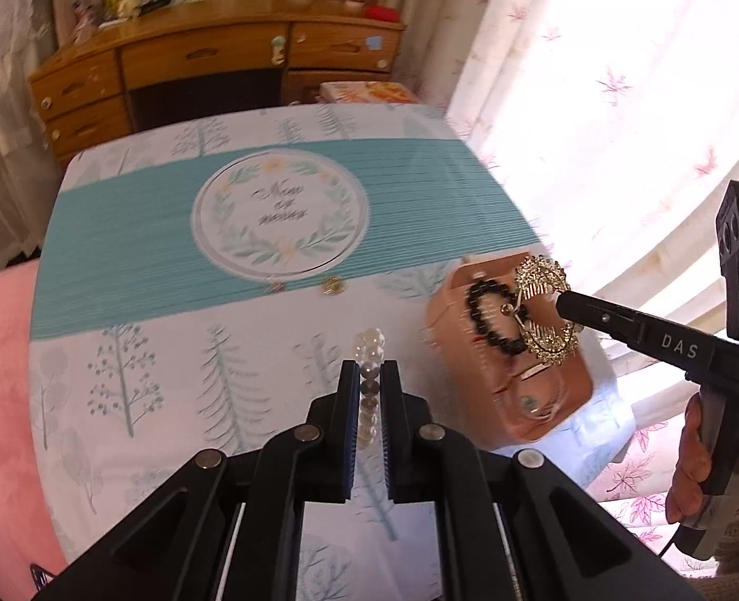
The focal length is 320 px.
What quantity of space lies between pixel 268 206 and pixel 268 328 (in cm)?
14.7

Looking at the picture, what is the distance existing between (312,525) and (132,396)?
0.607ft

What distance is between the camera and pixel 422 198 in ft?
1.300

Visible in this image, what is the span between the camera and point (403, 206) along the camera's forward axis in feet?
1.249

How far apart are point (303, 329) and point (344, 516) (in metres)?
0.166

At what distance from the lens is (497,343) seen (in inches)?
11.35

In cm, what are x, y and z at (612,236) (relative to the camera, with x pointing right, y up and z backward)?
(38.0, 9.3, -39.1)

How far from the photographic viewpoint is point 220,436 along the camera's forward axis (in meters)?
0.224

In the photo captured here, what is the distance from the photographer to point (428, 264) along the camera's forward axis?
1.136 ft

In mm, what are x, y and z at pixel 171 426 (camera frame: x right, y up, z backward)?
(-163, -107, -216)

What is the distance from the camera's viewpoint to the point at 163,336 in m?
0.248

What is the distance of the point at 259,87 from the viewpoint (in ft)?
2.494

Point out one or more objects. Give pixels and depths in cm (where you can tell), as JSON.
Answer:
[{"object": "tree-print tablecloth", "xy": [169, 372], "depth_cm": 23.6}, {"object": "white pearl bracelet", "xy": [369, 366]}]

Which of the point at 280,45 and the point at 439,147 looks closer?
the point at 439,147

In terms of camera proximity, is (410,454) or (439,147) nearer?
(410,454)

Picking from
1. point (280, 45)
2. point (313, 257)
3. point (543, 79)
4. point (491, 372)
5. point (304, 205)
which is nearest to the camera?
point (491, 372)

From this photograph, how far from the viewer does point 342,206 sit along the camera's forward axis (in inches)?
14.19

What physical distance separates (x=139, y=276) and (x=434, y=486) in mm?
327
